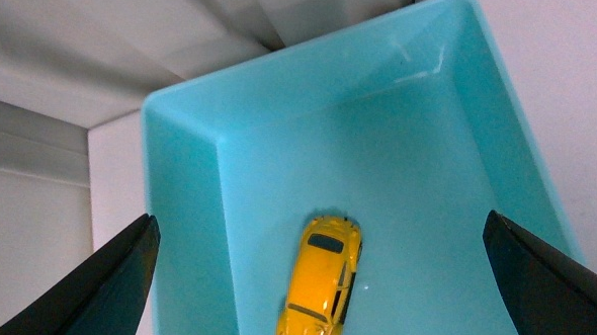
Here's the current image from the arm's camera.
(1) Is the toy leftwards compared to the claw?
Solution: No
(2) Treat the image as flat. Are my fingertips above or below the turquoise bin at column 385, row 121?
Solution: Below
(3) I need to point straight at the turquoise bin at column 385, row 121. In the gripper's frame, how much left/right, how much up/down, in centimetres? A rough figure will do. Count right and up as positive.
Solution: (8, -9)
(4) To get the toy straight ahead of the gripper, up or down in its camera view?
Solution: down
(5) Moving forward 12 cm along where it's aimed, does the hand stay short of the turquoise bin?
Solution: Yes
